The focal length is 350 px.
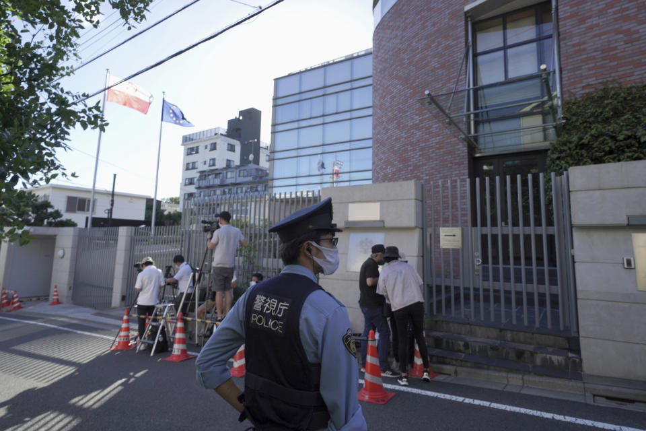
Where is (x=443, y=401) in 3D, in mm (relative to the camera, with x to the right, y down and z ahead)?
(1584, 2445, 4680)

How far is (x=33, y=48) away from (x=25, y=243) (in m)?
2.98

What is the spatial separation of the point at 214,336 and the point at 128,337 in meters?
7.30

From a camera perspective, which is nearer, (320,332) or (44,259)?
(320,332)

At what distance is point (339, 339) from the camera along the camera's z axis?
58.7 inches

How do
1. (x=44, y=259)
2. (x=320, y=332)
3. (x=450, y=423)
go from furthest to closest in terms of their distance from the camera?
(x=44, y=259) → (x=450, y=423) → (x=320, y=332)

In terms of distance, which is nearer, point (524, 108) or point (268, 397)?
point (268, 397)

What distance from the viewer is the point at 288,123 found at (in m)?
30.6

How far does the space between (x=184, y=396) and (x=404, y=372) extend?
10.5 feet

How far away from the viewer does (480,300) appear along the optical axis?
640cm

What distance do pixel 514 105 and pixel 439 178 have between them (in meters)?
3.20

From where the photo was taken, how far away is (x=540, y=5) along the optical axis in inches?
392

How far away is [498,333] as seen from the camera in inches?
237

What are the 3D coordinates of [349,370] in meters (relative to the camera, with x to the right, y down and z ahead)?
(0.11, 0.66, 1.51)

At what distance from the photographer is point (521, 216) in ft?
20.2

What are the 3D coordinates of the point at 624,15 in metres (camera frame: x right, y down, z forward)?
(6.90, -4.57, 8.13)

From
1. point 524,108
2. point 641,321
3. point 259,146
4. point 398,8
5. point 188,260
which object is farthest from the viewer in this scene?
point 259,146

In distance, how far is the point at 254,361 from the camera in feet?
5.51

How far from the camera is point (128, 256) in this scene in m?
12.9

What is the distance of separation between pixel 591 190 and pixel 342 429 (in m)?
5.90

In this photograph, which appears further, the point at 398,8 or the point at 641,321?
the point at 398,8

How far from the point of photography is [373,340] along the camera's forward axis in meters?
5.05

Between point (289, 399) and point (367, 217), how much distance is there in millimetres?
6474
